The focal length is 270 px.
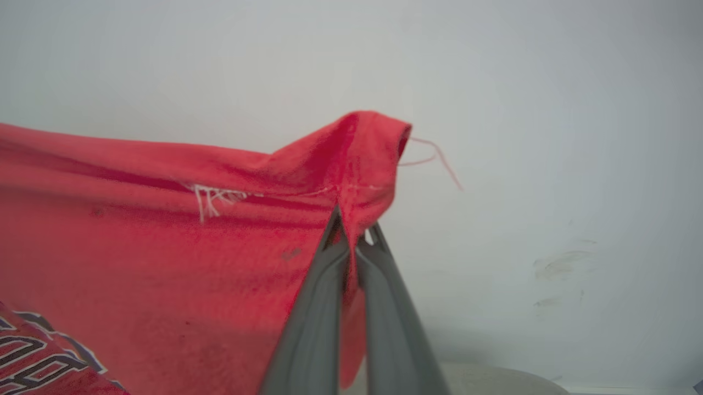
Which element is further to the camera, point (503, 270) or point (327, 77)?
point (503, 270)

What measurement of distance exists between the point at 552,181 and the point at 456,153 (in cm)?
14.2

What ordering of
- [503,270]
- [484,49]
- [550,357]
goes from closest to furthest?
1. [484,49]
2. [503,270]
3. [550,357]

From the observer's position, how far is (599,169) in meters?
0.35

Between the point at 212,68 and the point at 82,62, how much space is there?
185mm

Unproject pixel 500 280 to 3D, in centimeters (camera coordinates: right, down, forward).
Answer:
(25.5, 14.6, 45.4)

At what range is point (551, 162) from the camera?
13.90 inches

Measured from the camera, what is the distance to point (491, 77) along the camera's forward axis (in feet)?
1.03

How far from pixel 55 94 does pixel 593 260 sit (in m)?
0.85

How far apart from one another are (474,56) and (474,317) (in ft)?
1.47

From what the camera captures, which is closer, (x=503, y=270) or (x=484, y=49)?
(x=484, y=49)

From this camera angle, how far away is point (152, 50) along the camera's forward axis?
1.071 feet

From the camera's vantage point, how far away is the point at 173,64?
33.3 cm

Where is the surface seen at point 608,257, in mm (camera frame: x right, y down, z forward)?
(412, 101, 413)

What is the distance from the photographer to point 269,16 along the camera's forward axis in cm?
30.4

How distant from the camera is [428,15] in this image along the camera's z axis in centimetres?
29.3

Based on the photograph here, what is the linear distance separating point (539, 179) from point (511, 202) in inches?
1.88

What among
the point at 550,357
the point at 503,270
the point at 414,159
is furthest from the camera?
the point at 550,357

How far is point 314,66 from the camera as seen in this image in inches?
12.79

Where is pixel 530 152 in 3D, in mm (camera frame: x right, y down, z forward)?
(238, -56, 350)

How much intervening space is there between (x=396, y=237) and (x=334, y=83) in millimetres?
248

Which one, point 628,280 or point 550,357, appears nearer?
point 628,280

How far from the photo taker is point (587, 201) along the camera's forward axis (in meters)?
0.37
